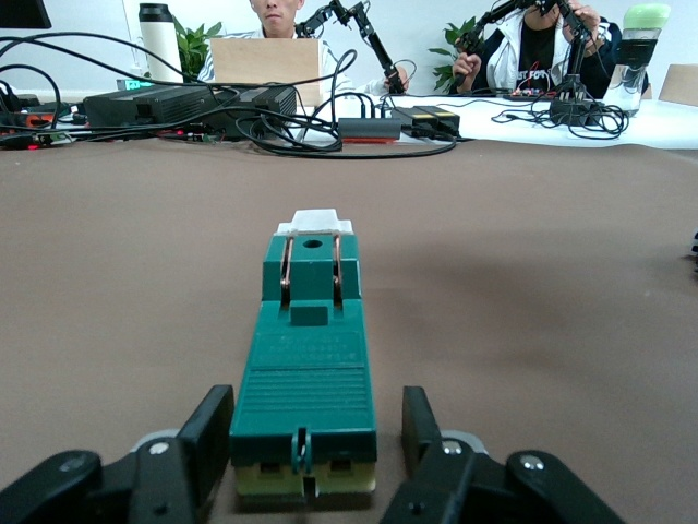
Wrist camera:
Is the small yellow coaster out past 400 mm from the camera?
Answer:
not in this picture
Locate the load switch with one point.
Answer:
310,360
